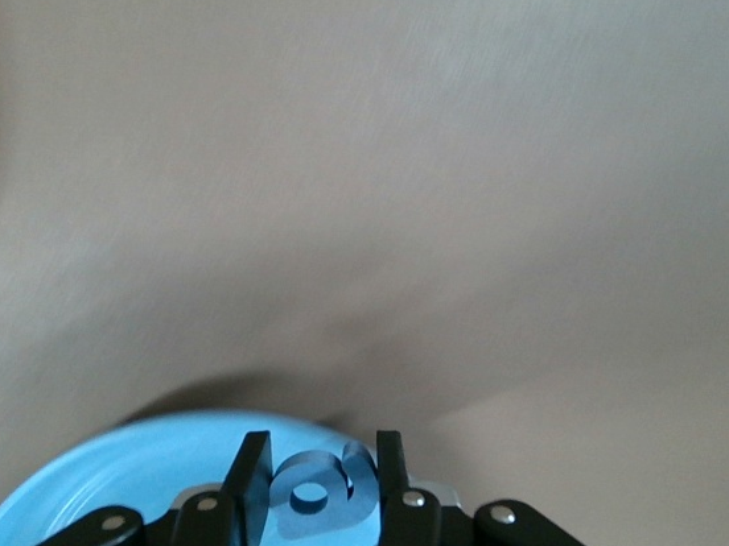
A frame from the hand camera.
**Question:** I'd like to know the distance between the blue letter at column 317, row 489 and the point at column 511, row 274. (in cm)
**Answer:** Around 10 centimeters.

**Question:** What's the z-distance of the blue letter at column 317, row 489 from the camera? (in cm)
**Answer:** Around 16 centimeters.

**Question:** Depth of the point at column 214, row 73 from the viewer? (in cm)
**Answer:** Around 18 centimeters.

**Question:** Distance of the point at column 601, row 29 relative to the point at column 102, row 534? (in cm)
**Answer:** Around 21 centimeters.

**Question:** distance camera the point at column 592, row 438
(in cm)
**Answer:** Around 21 centimeters.

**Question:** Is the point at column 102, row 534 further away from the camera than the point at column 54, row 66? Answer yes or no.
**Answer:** No.

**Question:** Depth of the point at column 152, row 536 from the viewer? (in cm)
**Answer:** Around 11 centimeters.

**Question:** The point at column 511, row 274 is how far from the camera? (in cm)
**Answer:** Around 19 centimeters.

